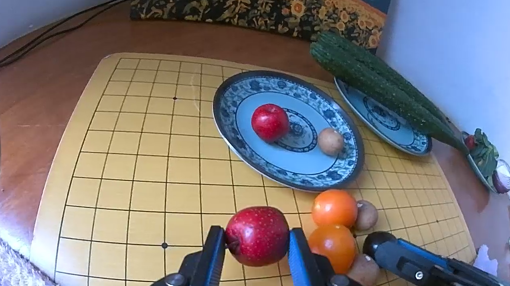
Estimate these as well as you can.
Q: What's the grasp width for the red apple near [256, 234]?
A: For the red apple near [256, 234], the width is 30 millimetres.
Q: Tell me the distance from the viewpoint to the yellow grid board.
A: The yellow grid board has a depth from the camera of 158 millimetres.
